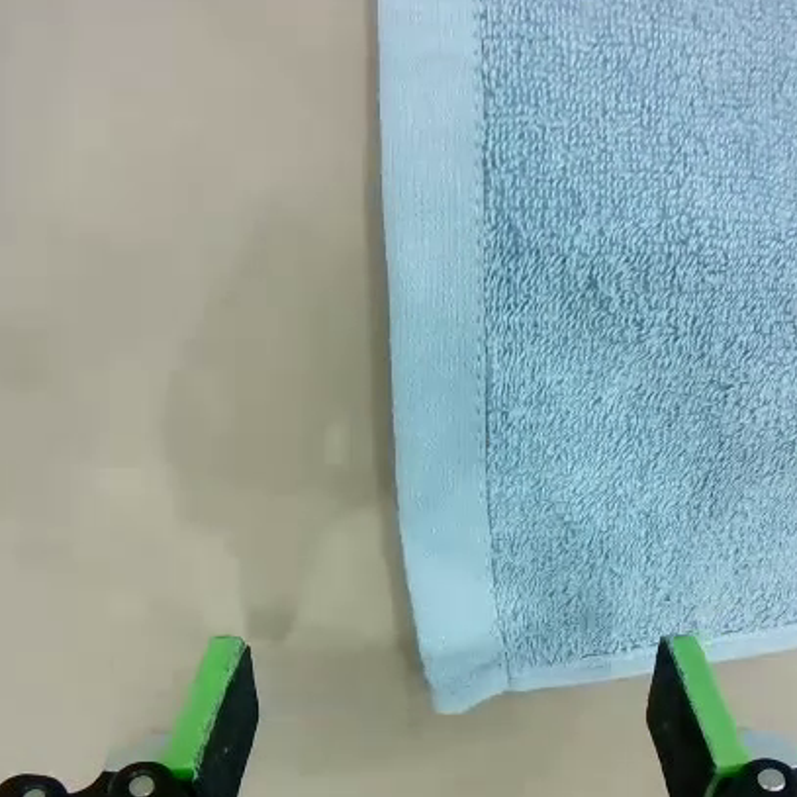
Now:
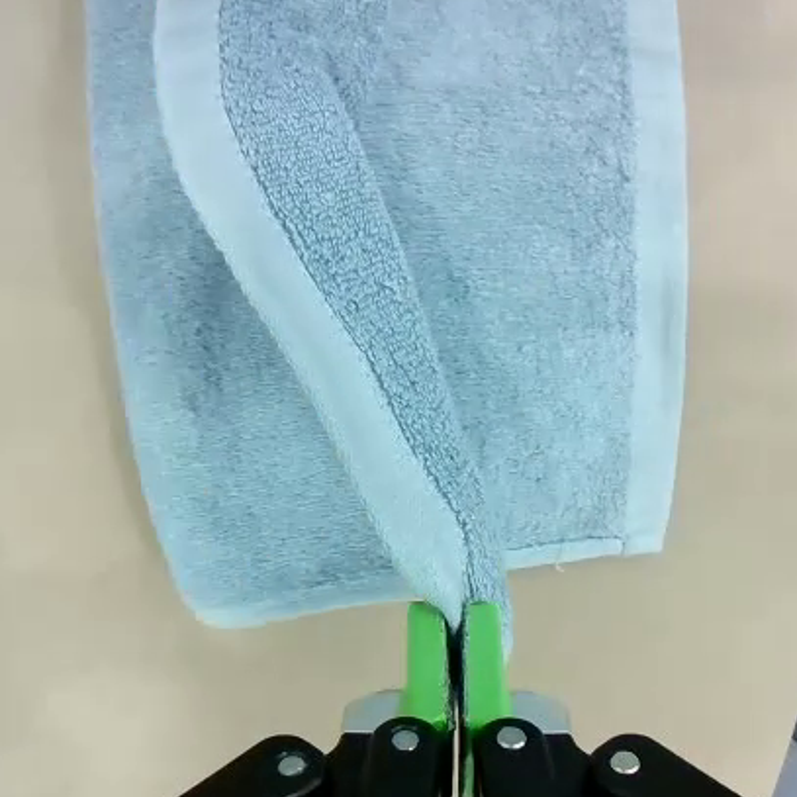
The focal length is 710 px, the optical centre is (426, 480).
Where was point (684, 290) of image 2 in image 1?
out of view
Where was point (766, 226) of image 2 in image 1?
out of view
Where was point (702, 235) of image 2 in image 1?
out of view
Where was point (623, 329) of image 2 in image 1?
out of view
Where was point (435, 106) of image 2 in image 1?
out of view
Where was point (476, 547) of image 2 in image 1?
moved
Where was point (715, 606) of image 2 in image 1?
out of view
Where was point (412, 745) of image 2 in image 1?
on the gripper
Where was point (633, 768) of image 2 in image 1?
on the gripper
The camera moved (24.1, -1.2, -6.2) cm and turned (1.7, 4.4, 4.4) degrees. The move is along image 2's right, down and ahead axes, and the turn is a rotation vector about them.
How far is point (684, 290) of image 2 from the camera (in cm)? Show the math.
In image 1: out of view, so can't triangulate
Depth by eye ≈ 22.7 cm
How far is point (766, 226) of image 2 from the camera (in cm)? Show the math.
In image 1: out of view, so can't triangulate
Depth by eye ≈ 22.4 cm
